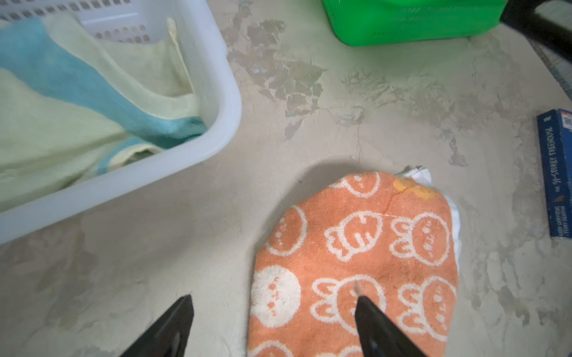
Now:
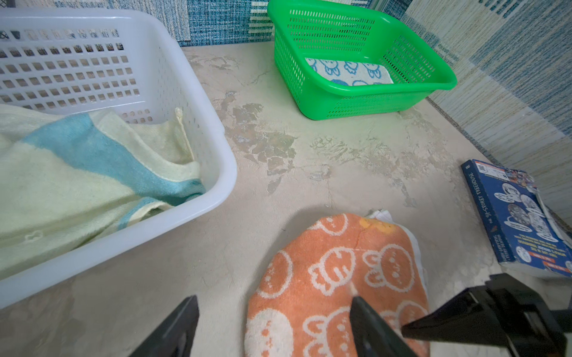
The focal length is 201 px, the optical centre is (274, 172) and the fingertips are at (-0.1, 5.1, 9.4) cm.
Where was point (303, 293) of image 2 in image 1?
[316, 256]
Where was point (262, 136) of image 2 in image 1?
[282, 66]
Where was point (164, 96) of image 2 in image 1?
[159, 7]
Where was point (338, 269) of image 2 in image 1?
[360, 235]
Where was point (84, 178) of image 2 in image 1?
[62, 109]
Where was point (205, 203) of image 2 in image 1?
[200, 148]
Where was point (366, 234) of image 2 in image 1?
[399, 198]
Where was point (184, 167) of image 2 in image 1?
[175, 100]
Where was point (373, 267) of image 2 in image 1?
[402, 236]
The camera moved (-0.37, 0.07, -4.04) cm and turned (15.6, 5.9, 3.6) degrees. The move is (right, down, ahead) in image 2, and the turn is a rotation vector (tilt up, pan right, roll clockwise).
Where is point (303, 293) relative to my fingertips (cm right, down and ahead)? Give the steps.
Same point in image 1: (316, 256)
Lens distortion: small, but non-square pixels can throw off triangulation
Depth: about 20.3 cm
Right of the camera: about 2.9 cm
Down from the camera: about 11.5 cm
From the fingertips = (right, down, depth) - fingertips = (2.9, 11.5, 20.3) - (-0.1, 5.1, 9.4) = (3.0, 6.4, 10.9) cm
Would the fingertips close on that exact spot? no
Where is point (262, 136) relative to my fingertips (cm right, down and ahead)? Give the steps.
Same point in image 1: (282, 66)
Lens distortion: small
Corrected for the turn = (282, 66) rotated by (-15.6, -5.9, -3.6) degrees = (257, 129)
Parallax in y = 129 - 136 = -7 px, too small to triangulate
Depth: about 33.8 cm
Right of the camera: about -2.1 cm
Down from the camera: about -5.7 cm
From the fingertips = (right, down, depth) - fingertips = (-2.1, -5.7, 33.8) - (-0.1, 5.1, 9.4) = (-2.0, -10.8, 24.4) cm
Would the fingertips close on that exact spot? no
